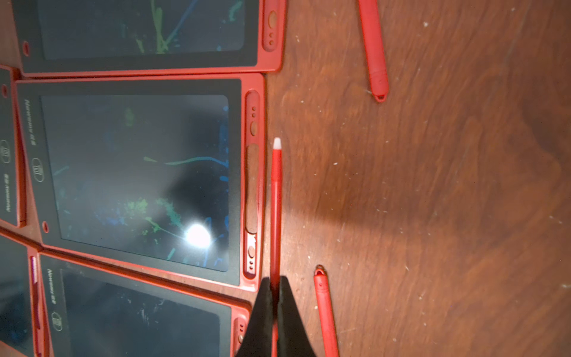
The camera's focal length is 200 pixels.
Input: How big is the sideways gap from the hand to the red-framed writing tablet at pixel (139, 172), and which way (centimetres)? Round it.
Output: Left 11cm.
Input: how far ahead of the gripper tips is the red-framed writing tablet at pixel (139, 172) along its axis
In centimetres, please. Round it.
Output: 8cm.
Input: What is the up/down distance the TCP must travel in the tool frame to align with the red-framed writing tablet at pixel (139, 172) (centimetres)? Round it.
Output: Up 2cm.
